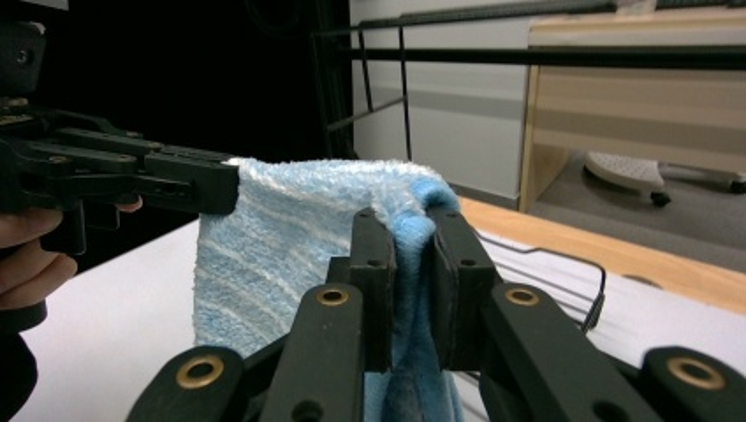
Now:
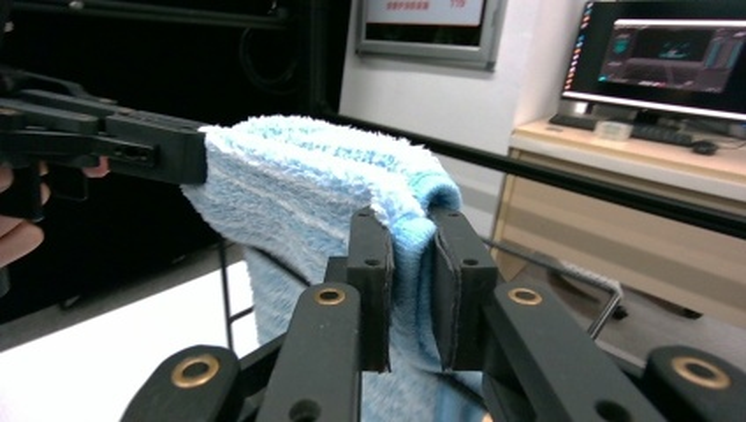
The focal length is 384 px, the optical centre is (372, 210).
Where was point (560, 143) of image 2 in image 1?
[582, 29]
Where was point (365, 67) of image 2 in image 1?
out of view
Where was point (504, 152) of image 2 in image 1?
[523, 52]
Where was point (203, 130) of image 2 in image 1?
moved
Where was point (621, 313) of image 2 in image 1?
[664, 200]
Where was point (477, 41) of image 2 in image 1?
out of view
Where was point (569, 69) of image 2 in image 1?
out of view
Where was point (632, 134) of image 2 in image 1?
[658, 5]
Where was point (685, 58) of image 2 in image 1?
out of view
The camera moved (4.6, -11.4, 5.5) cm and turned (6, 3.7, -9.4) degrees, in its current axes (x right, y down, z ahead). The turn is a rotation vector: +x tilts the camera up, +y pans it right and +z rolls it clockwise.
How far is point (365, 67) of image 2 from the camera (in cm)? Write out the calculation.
Match in image 1: out of view, so can't triangulate
Depth by eye ~ 162.5 cm
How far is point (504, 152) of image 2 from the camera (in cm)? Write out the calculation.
Match in image 1: (523, 52)
Lens distortion: small
Corrected for the turn = (523, 52) rotated by (-6, -3.7, 9.4) degrees = (510, 123)
Parallax in y = 123 - 152 = -29 px
Pixels from centre = 123 - 210 = -87 px
Depth = (focal length * move down - pixels from centre * move ahead) / parallax = (384 * (-11.4) - (-87) * 5.5) / (-29) = (-4377.6 - (-478.5)) / (-29) = -3899.1 / (-29) = 134.5 cm
